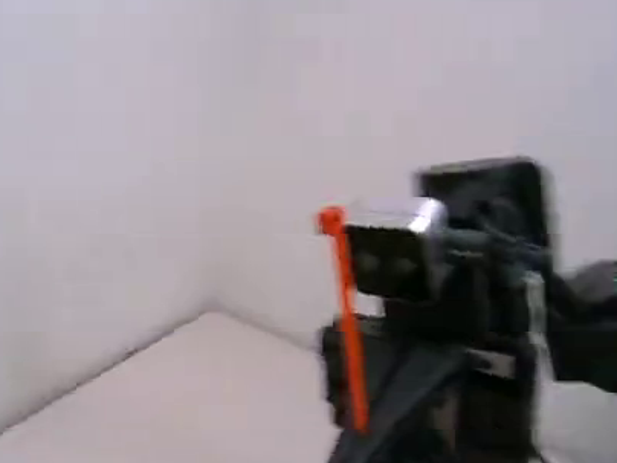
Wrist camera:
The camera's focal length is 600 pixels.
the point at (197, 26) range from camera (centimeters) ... 81.1
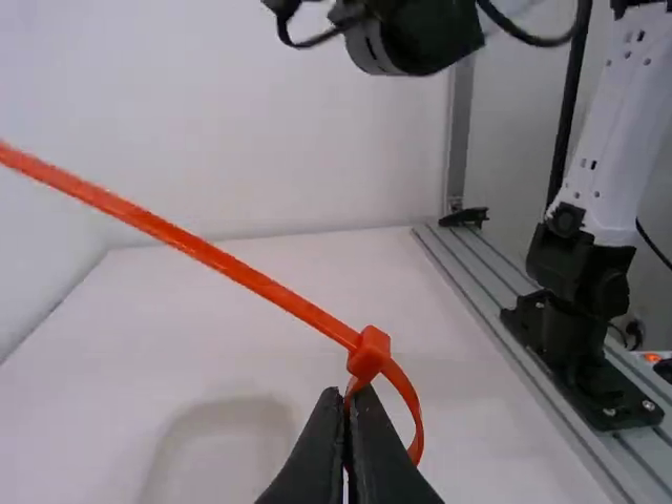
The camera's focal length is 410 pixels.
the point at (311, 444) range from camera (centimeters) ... 6.6
